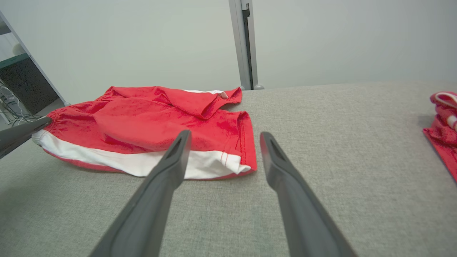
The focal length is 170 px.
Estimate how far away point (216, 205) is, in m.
0.16
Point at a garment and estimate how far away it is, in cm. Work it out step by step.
Position in the image: (110, 134)
Endpoints: (40, 130), (253, 134)
Apparent size = sqrt((253 - 40)**2 + (134 - 130)**2) = 213 px
True size ~ 29.8 cm
Depth = focal length * true size / apparent size = 170 * 29.8 / 213 = 23.8 cm
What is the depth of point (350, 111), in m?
0.25
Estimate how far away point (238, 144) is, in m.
0.22
